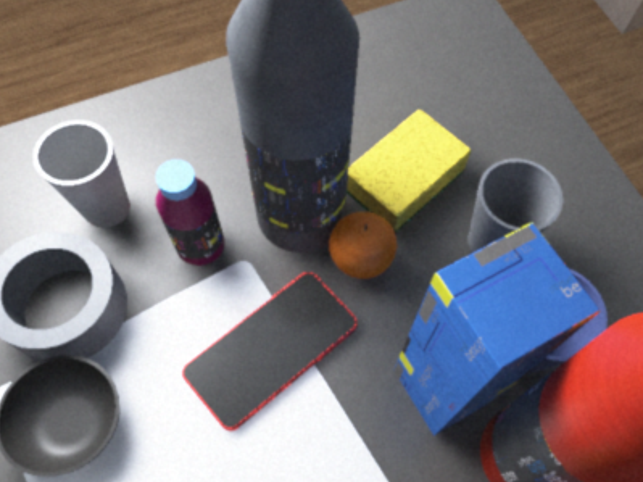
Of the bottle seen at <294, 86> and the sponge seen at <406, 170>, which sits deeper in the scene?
The sponge.
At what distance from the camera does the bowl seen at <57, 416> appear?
52.9 cm.
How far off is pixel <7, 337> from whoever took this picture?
51.5 cm.
